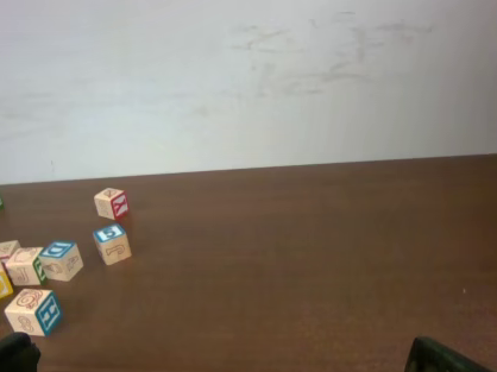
Let's figure out how wide the pale block @ 112,244 is. (in inches) Tell me briefly.
=> Something like 1.3 inches.
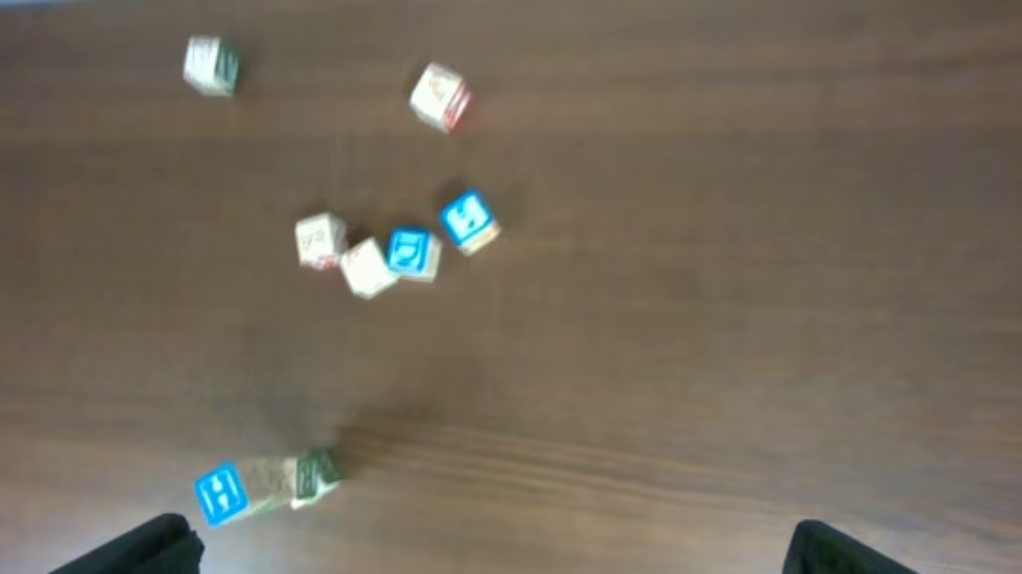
Let's figure out how wide the block @ 441,97 is. (in inches) Tell me briefly.
=> Something like 1.6 inches.
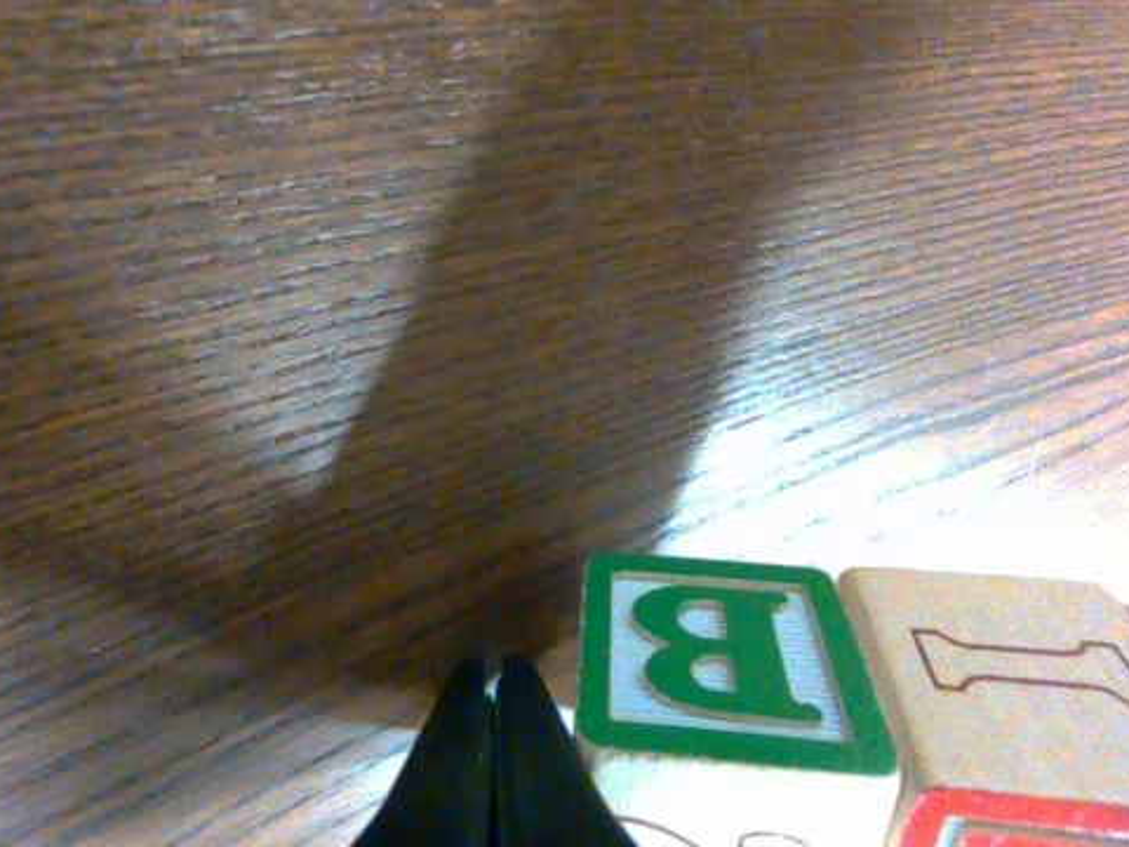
Let's figure out how wide the green-B block @ 723,671 is. (in inches) Tell me briefly.
=> Something like 1.1 inches.
